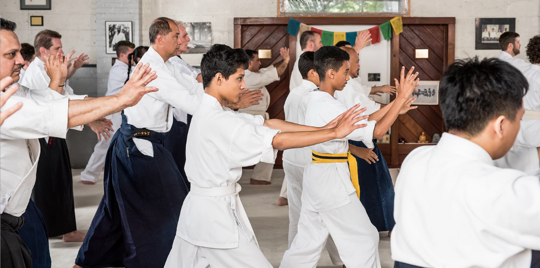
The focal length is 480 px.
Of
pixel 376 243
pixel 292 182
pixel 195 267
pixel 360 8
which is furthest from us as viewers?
pixel 360 8

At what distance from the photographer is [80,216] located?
455 centimetres

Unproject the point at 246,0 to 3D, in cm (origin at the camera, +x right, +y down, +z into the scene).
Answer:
(-34, -196, 705)

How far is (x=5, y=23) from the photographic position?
1.82m

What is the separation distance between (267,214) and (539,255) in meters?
3.04

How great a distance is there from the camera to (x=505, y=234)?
1.16 m

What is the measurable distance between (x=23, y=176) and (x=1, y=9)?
6226mm

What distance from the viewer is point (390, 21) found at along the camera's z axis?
696 centimetres

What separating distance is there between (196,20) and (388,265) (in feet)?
16.5

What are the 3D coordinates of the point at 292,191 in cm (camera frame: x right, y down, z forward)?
(16, 41, 341)

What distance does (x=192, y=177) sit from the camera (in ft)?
6.66

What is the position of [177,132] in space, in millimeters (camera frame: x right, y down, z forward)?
(-831, -16, 4320)

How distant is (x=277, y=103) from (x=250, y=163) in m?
5.50

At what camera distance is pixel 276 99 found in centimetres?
734

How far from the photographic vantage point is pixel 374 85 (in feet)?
23.7

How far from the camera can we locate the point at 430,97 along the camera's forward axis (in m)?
7.32

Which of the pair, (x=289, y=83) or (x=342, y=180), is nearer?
(x=342, y=180)

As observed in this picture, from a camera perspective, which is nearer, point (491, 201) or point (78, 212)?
point (491, 201)

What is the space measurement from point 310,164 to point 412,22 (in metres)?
4.95

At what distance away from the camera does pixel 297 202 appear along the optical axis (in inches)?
132

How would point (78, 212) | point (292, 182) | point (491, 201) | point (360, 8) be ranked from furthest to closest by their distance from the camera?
point (360, 8), point (78, 212), point (292, 182), point (491, 201)

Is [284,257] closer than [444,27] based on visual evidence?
Yes

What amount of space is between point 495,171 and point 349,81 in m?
2.74
